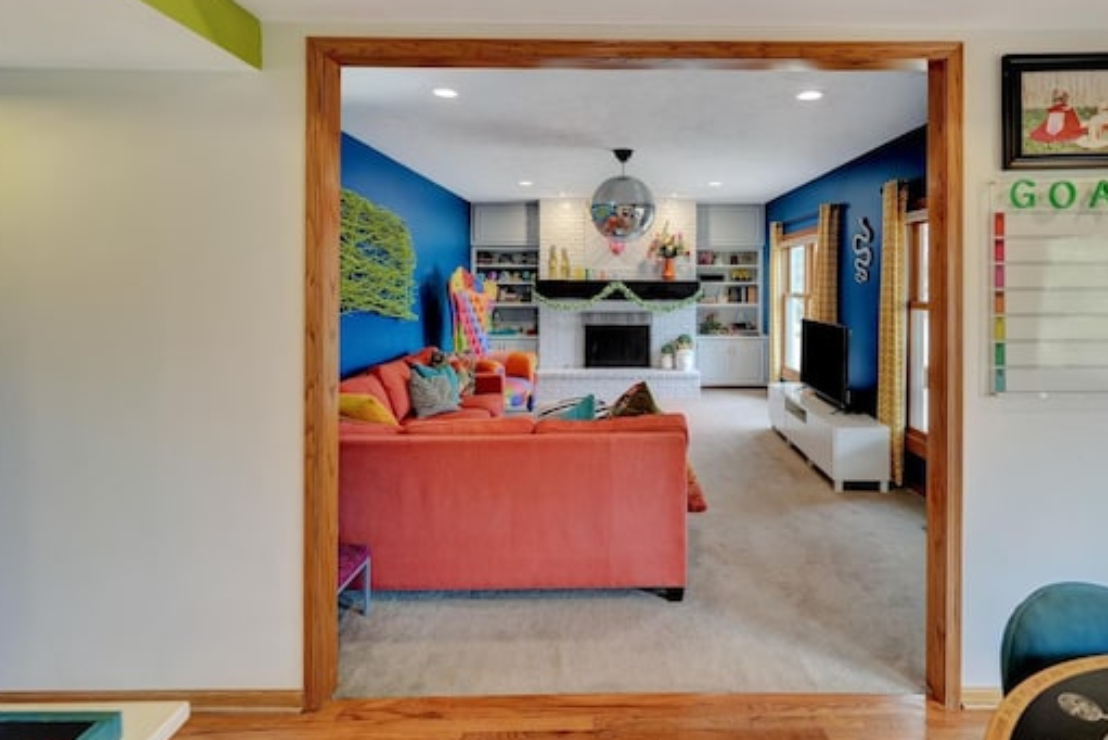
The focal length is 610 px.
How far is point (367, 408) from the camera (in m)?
3.43
